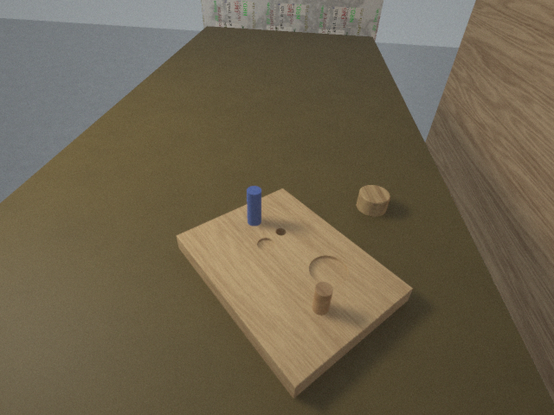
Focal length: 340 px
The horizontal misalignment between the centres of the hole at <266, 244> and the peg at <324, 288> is 0.089m.
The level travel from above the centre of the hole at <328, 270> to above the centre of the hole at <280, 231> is 0.069m.
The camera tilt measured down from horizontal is 40 degrees.
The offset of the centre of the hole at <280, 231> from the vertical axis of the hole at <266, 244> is 0.024m.
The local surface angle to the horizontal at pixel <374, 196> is 0 degrees.
